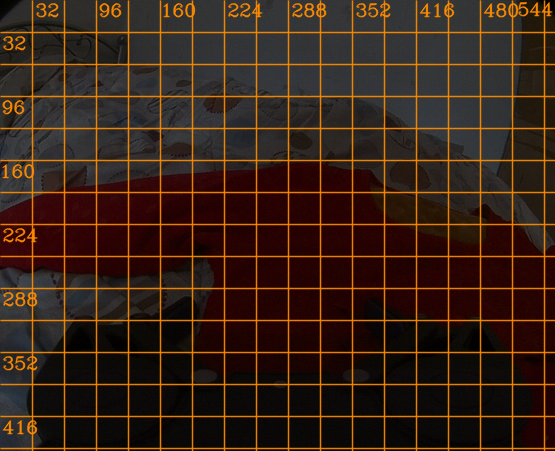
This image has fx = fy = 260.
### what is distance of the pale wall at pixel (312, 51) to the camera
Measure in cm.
101.2

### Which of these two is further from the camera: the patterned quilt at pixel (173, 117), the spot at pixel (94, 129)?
patterned quilt at pixel (173, 117)

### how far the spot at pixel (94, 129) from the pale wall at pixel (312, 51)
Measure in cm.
113.4

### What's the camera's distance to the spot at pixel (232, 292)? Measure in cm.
14.1

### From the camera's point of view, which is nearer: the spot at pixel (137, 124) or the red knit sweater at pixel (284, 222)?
red knit sweater at pixel (284, 222)

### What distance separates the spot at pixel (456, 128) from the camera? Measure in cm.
100.8

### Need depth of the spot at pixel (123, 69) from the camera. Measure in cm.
46.1

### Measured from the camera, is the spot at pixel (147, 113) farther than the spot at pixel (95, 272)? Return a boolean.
True

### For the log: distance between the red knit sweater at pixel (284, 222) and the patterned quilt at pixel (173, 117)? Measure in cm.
29.9

